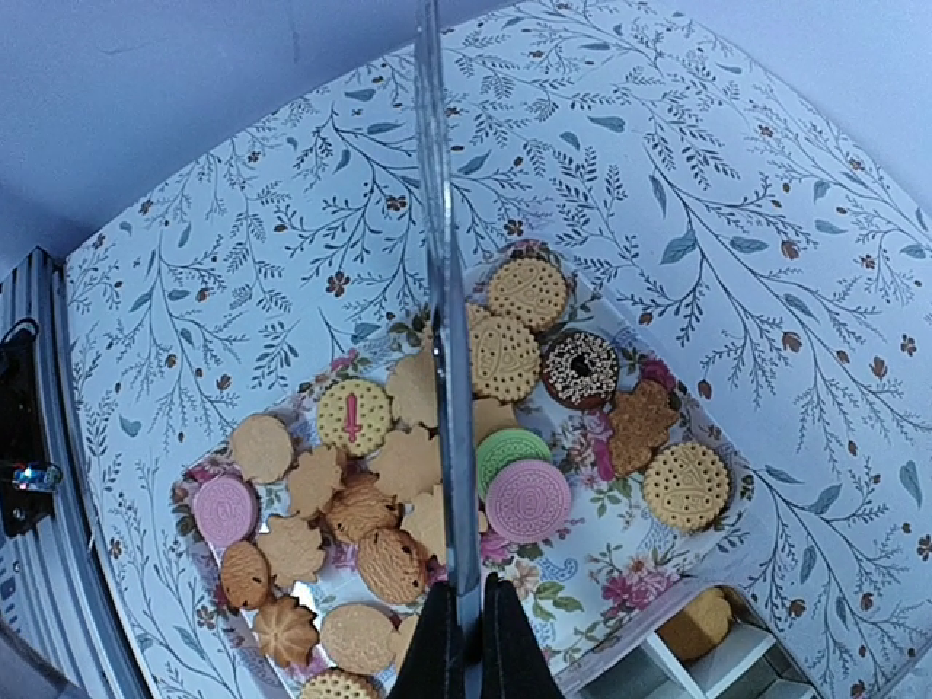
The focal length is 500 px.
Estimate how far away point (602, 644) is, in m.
0.207
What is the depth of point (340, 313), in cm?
32.0
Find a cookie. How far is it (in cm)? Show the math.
Pixel: (503, 357)
Edges: (505, 318), (505, 402)
Apparent size = 402 - 318 = 84 px
Real size ~ 4.6 cm
Depth = focal length * real size / apparent size = 500 * 4.6 / 84 = 27.4 cm
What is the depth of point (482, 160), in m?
0.360
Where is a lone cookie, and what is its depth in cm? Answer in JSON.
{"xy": [696, 624], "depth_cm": 20.1}
